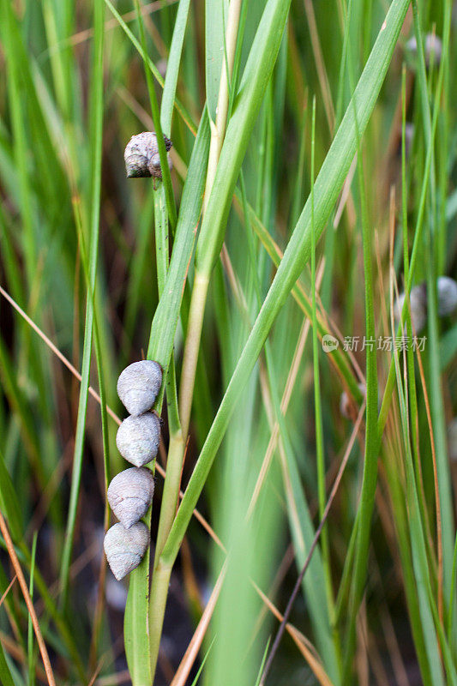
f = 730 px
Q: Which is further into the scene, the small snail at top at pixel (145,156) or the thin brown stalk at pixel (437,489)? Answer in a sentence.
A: The thin brown stalk sits farther back.
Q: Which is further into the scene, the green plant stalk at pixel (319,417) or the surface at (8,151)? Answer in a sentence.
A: The surface at (8,151) sits farther back.
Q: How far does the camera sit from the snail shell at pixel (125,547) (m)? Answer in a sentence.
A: I'd estimate 0.249 m.
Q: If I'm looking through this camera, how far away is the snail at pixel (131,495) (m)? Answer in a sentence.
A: That's 0.249 m.
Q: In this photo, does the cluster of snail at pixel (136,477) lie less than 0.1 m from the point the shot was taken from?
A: Nope
